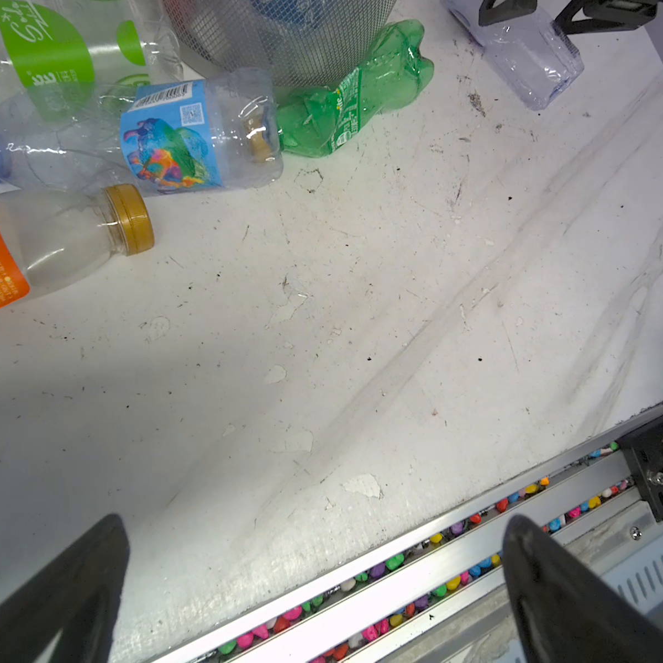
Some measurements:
### If someone said the camera shows the blue-capped bottle @ (194, 132) on the gripper's left, would you disagree or agree?
agree

### Which way does the blue-capped bottle @ (194, 132) travel if it's shoved inward, toward the photo's middle, right or left?
right

